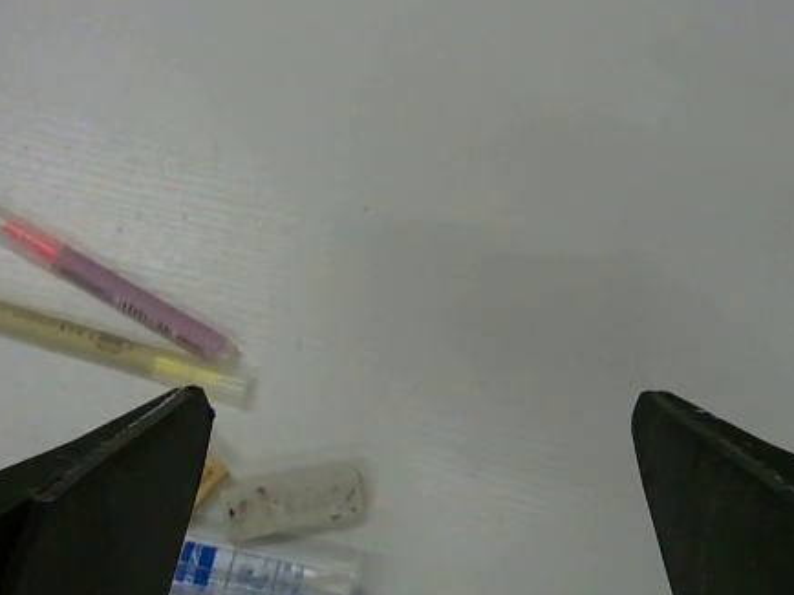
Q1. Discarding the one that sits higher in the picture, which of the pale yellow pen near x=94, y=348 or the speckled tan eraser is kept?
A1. The speckled tan eraser.

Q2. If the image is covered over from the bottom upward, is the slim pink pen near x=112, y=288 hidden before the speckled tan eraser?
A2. No.

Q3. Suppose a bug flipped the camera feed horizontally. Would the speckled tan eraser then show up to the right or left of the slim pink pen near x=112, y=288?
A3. Left.

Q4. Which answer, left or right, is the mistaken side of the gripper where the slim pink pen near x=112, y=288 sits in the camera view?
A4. Right.

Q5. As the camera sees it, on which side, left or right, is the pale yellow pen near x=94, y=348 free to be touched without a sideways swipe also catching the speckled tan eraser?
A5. Left.

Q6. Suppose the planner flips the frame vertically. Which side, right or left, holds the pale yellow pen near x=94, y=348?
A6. Left.

